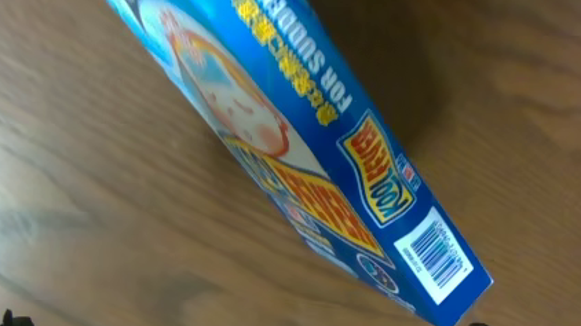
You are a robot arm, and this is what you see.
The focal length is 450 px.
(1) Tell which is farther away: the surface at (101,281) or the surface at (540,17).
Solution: the surface at (540,17)
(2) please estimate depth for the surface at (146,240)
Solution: 214 mm
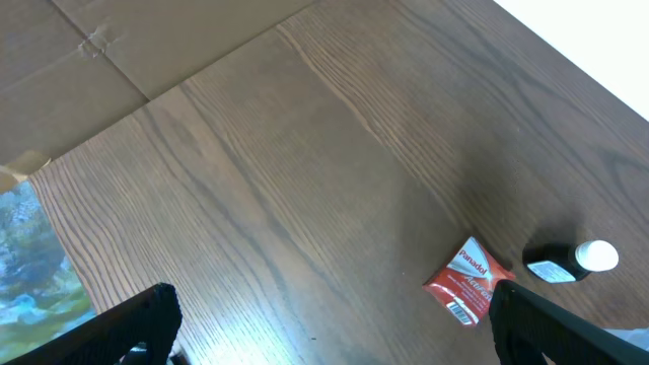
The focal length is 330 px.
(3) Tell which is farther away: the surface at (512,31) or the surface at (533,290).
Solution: the surface at (512,31)
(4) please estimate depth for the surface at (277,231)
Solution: 457 mm
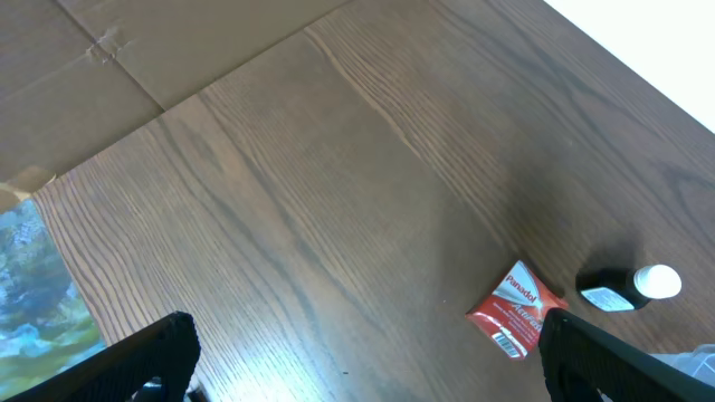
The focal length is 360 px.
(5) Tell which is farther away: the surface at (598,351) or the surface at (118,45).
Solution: the surface at (118,45)
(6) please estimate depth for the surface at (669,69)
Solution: 505 mm
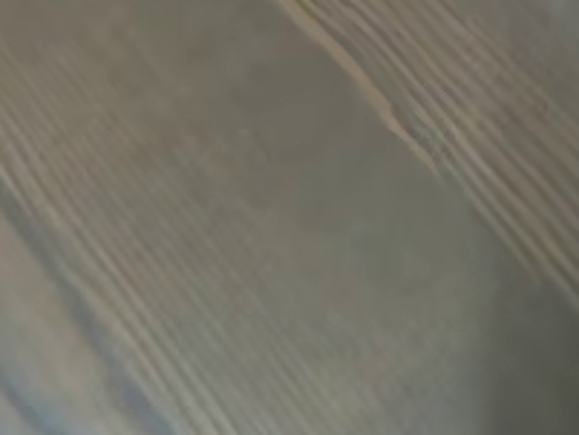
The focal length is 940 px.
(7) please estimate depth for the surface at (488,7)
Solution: 545 mm
